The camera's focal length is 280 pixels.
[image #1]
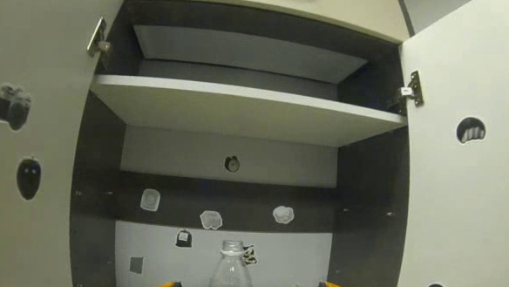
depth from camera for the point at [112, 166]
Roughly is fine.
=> Around 47 cm
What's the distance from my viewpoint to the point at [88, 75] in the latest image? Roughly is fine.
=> Around 29 cm
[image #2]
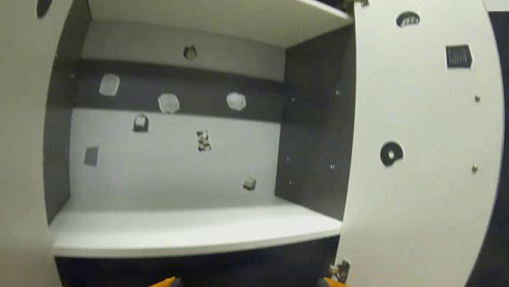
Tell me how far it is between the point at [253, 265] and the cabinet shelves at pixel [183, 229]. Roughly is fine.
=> Around 26 cm
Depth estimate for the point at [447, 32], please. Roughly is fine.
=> Around 29 cm
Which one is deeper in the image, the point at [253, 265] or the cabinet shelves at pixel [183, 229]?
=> The point at [253, 265]
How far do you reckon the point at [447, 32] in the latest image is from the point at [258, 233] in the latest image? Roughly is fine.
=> Around 43 cm
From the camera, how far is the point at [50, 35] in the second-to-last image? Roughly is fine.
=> Around 19 cm
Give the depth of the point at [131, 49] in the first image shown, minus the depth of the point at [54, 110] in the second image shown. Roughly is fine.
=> 14 cm
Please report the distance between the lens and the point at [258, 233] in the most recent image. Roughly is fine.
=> Around 38 cm
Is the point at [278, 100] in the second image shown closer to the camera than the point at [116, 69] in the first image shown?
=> No
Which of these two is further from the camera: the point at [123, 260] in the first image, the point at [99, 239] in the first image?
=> The point at [123, 260] in the first image
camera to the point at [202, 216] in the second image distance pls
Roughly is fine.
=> Around 45 cm
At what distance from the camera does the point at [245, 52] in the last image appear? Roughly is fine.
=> Around 63 cm
